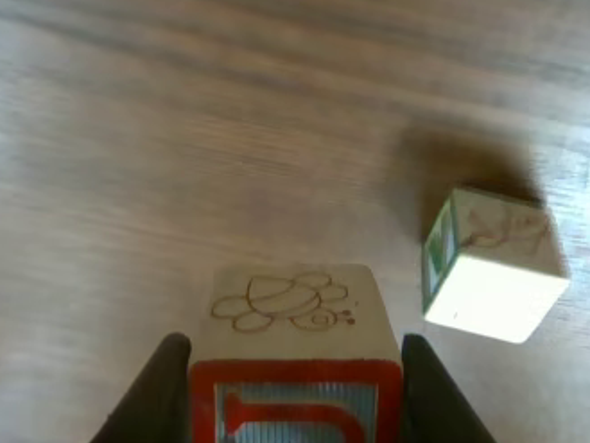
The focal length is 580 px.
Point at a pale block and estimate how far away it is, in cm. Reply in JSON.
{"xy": [497, 280], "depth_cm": 15.9}
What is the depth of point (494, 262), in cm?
15.5
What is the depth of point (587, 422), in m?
0.241
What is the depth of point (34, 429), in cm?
31.6
